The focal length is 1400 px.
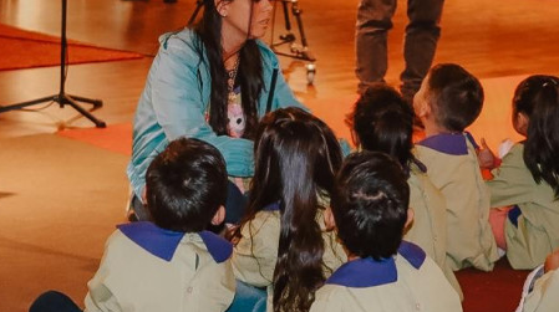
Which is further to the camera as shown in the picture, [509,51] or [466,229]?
[509,51]

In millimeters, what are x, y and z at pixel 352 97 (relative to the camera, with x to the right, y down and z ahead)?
(347, -277, 6625)

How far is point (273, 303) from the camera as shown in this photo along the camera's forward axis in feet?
10.5

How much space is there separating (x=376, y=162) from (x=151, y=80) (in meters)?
1.23

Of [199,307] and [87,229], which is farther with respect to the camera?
[87,229]

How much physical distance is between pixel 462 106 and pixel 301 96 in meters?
2.57

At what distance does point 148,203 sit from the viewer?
116 inches

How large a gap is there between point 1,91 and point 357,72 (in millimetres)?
1677

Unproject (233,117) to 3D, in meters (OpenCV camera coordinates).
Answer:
(-0.13, -0.11, 3.99)

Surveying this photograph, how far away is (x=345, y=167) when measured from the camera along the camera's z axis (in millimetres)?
2849

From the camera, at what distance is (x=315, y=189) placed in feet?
10.8

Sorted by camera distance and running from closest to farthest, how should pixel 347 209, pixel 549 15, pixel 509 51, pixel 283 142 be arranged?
pixel 347 209 < pixel 283 142 < pixel 509 51 < pixel 549 15

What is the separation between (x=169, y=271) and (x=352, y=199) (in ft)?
1.40

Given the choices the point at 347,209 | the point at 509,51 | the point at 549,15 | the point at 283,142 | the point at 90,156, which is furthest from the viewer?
the point at 549,15

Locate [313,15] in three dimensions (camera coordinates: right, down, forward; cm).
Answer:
(23, -96, 952)

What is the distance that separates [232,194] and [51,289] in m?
0.60

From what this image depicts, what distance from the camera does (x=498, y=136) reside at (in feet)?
19.3

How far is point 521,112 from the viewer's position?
411cm

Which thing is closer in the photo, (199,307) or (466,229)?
(199,307)

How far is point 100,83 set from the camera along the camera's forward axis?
6773 millimetres

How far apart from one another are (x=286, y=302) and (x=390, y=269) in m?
0.49

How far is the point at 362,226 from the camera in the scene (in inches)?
106

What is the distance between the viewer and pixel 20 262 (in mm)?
4115
